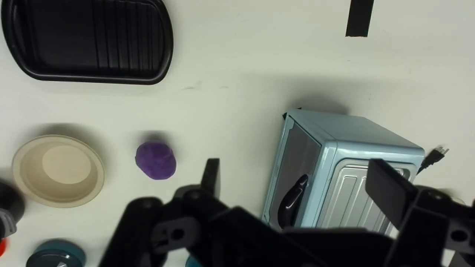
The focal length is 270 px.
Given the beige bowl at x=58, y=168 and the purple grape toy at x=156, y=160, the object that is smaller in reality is the purple grape toy.
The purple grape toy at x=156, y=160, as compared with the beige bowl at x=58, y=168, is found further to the right in the image.
